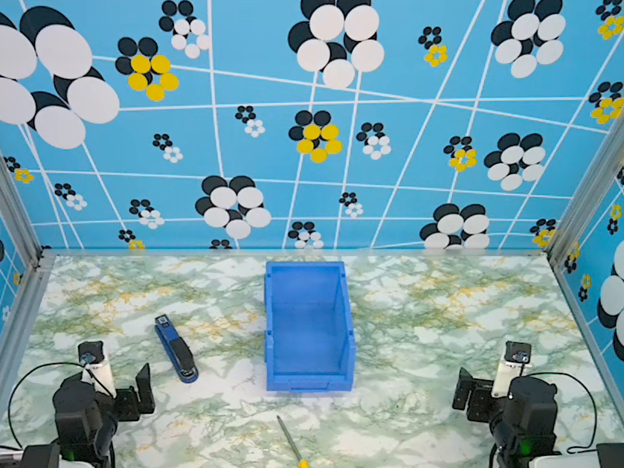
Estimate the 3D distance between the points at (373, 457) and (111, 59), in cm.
81.1
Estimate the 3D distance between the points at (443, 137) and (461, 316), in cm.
35.5
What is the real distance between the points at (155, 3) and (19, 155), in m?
0.418
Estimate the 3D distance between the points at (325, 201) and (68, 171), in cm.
53.0
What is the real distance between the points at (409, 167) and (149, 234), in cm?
57.7
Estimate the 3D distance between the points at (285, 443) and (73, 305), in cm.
52.6
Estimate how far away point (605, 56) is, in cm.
92.0
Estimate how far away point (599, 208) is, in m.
1.113
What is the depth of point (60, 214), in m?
1.193
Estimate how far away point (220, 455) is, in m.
0.926
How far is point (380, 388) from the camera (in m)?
1.008
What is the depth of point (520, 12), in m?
0.874
